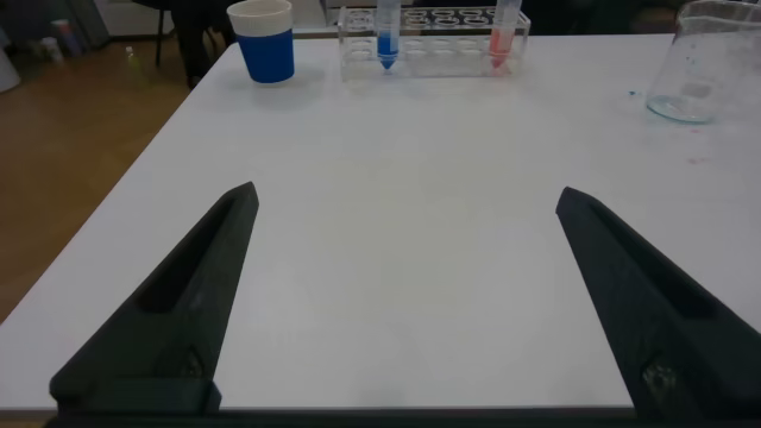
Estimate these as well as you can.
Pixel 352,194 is 0 cm above the table.
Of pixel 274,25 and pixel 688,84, pixel 688,84 is lower.
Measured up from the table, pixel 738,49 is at 8 cm.
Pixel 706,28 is 10 cm above the table.
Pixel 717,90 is 4 cm above the table.
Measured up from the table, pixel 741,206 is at 0 cm.
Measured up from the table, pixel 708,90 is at 4 cm.
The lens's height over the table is 22 cm.
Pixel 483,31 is 5 cm above the table.
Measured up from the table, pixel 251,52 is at 5 cm.
